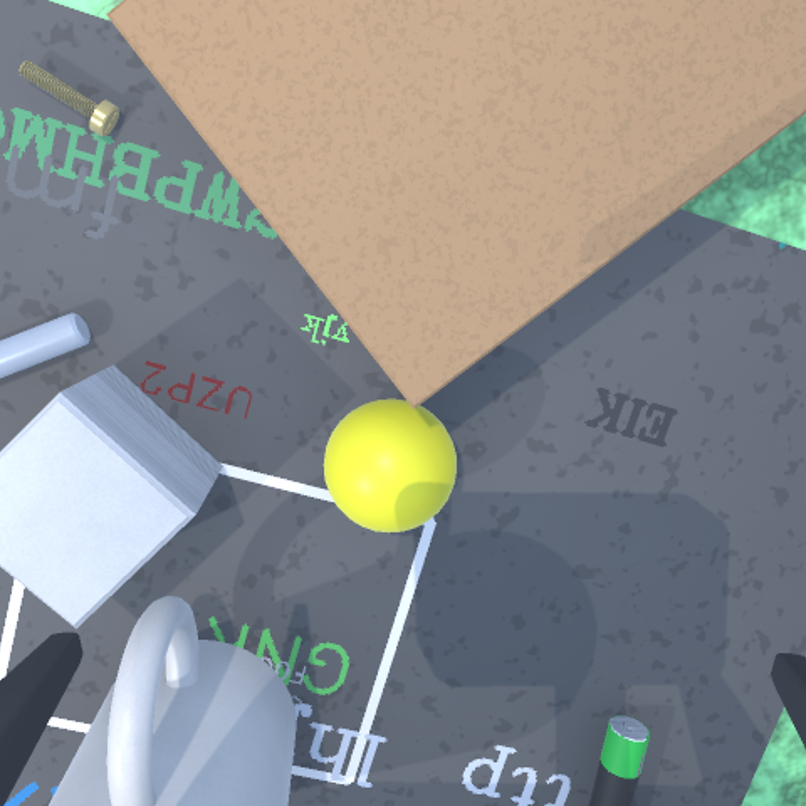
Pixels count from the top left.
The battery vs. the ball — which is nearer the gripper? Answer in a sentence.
For the battery versus the ball, the item nearer the tool tip is the ball.
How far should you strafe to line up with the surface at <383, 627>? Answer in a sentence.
For the fingers to line up with the surface at <383, 627>, the hand should shift 14 mm to the left.
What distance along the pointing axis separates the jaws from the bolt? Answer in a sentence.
Measured along the approach axis, the fingertips are short of the bolt by 140 mm.
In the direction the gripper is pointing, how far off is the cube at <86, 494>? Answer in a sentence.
Only counting the approach direction, the cube at <86, 494> is forward of the fingertip plane by 82 mm.
